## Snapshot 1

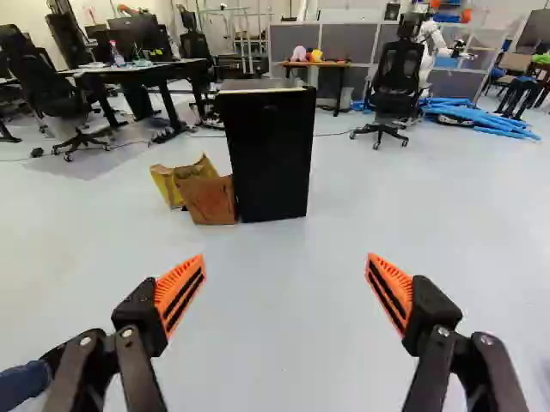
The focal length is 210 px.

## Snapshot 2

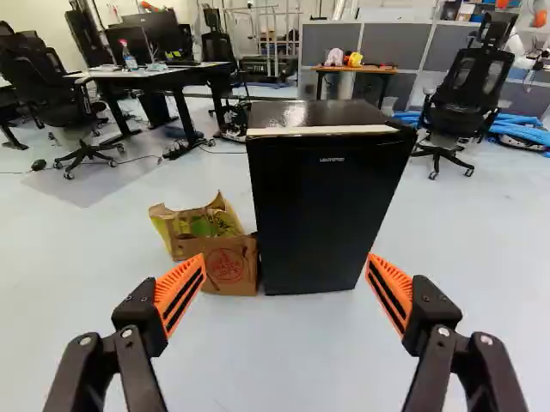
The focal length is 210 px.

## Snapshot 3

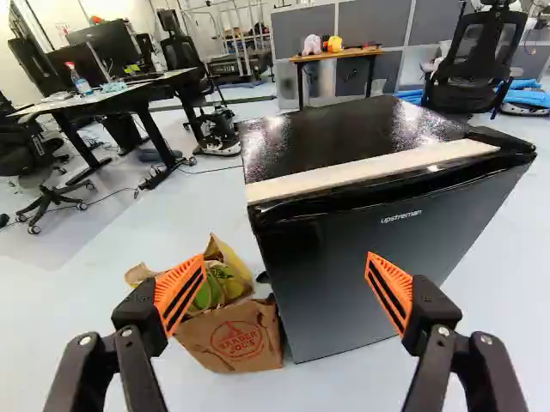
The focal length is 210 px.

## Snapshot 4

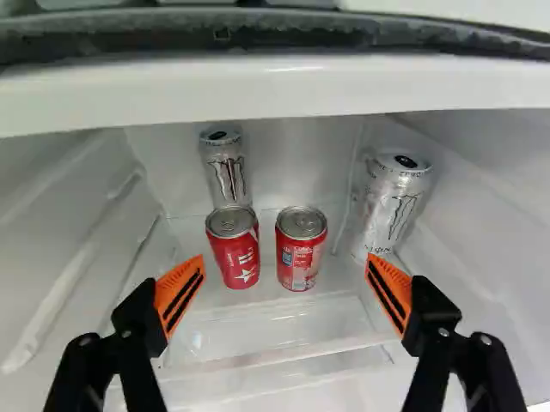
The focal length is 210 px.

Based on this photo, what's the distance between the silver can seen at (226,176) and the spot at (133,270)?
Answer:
0.19m.
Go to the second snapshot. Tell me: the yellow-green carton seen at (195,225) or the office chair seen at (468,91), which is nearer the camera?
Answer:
The yellow-green carton.
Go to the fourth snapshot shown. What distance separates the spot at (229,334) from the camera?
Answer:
0.39m.
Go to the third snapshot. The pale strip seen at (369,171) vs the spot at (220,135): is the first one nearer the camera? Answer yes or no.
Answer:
Yes.
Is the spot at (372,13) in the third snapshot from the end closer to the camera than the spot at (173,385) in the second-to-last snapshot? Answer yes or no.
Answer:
No.
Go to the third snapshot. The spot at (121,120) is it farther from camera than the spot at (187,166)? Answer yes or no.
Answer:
Yes.
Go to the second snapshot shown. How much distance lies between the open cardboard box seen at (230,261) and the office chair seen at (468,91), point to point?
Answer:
2.05m.
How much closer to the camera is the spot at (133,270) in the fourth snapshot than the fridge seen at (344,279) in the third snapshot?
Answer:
0.12m.
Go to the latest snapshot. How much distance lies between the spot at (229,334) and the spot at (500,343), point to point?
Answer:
0.40m.
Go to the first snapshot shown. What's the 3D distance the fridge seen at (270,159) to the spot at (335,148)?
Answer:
1.40m.
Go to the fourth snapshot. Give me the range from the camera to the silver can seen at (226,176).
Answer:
0.28m.
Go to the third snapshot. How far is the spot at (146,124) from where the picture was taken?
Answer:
1.66m.
